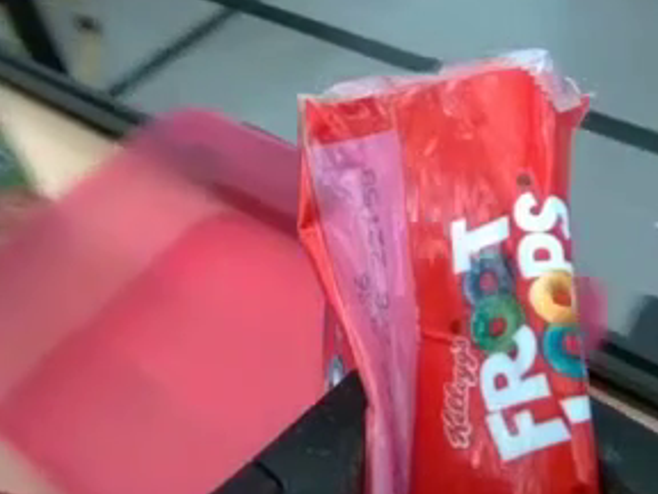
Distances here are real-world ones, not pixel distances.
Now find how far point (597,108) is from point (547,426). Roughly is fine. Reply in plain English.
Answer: The straight-line distance between point (547,426) and point (597,108) is 1805mm.
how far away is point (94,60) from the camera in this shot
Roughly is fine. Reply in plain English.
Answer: The depth of point (94,60) is 2167mm.
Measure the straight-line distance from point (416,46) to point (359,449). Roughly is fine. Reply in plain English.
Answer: Going straight from point (416,46) to point (359,449) covers 2030mm.
